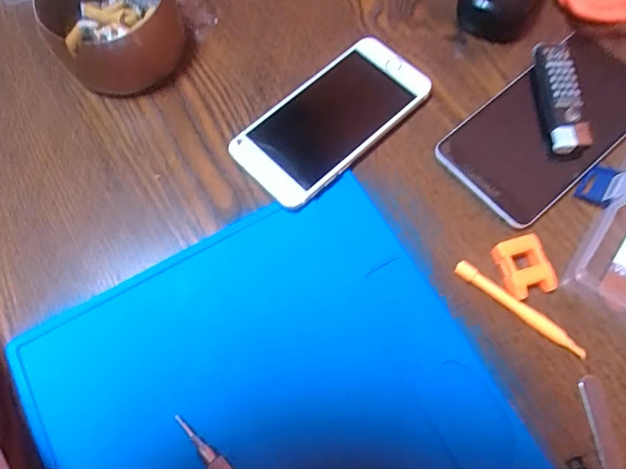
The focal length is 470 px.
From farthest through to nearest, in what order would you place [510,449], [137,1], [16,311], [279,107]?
[137,1] > [279,107] > [16,311] > [510,449]

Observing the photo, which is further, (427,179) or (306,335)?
(427,179)

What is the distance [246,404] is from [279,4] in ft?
0.922

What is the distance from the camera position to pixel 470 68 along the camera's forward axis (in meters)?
0.336

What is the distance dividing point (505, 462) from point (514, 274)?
101 millimetres

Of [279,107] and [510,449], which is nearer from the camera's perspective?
[510,449]

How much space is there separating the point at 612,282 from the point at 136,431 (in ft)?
0.941

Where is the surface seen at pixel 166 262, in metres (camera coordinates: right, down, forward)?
(-0.088, 0.017, 0.281)

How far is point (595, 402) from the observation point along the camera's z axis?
0.255 meters

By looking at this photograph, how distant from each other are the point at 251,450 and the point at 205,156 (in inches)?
7.22

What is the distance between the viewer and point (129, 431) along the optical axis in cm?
25.8

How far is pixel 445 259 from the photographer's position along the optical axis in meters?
0.282

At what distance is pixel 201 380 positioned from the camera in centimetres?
26.8

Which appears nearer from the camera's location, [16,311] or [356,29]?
[16,311]

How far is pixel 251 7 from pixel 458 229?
8.79 inches

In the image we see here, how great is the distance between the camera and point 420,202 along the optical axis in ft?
0.968

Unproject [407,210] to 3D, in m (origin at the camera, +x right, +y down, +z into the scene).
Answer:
(0.060, -0.015, 0.294)

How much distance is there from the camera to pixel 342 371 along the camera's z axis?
26.8 centimetres

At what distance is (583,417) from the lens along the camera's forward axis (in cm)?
25.2

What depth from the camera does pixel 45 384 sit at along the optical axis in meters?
0.263

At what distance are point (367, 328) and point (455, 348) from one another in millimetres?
51

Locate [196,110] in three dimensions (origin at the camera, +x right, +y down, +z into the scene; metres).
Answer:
(-0.080, -0.086, 0.322)

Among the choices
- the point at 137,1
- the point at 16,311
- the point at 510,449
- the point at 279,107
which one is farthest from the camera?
the point at 137,1
